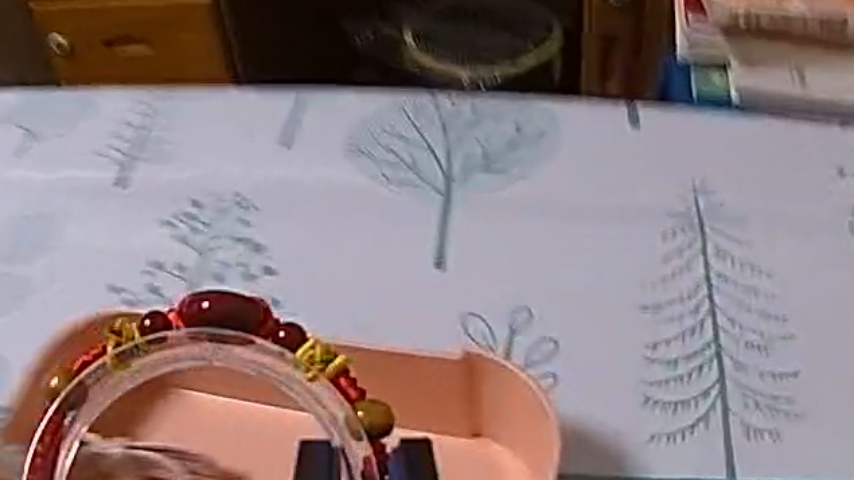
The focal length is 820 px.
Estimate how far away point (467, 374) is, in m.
0.25
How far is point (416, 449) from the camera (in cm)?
11.8
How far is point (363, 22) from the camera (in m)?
1.28
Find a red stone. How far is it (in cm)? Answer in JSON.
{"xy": [219, 308], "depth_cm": 13.4}
